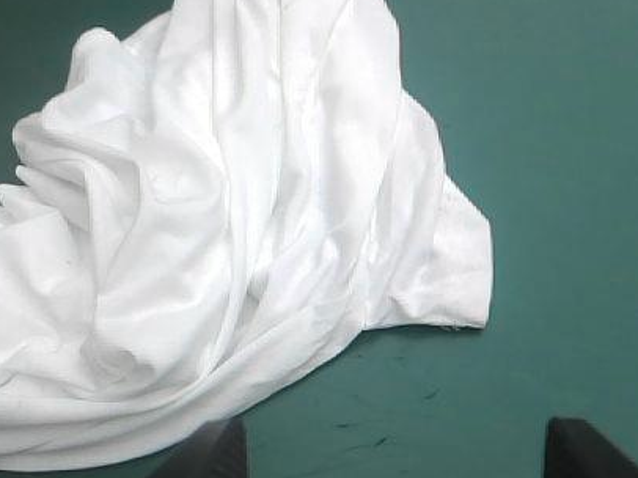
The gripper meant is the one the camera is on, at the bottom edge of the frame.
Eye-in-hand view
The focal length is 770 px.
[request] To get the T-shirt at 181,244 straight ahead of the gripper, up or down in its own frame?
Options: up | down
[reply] down
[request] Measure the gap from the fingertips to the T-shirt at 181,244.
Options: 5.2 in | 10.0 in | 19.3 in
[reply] 10.0 in
